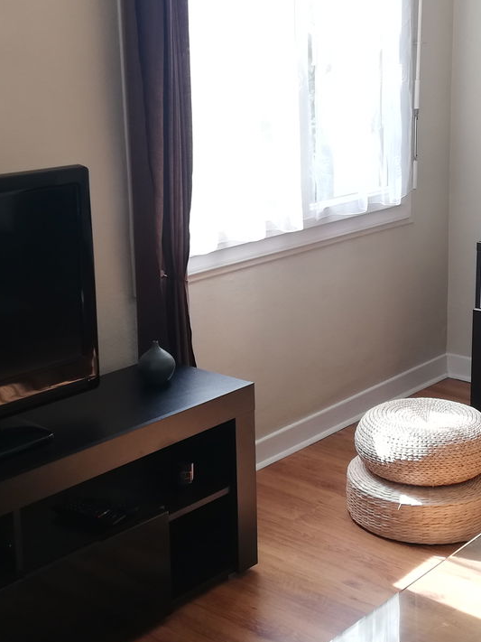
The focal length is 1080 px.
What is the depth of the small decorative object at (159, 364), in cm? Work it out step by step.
Endpoints: (141, 353), (172, 380)
Physical span ≈ 9.9 cm
Span in pixels = sqrt((172 - 141)^2 + (380 - 353)^2) = 41 px
Depth = focal length * physical span / span in pixels = 1080 * 9.9 / 41 = 260.8 cm
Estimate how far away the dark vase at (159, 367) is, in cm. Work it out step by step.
Endpoints: (140, 354), (170, 383)
Physical span ≈ 10.1 cm
Span in pixels = sqrt((170 - 140)^2 + (383 - 354)^2) = 42 px
Depth = focal length * physical span / span in pixels = 1080 * 10.1 / 42 = 259.7 cm
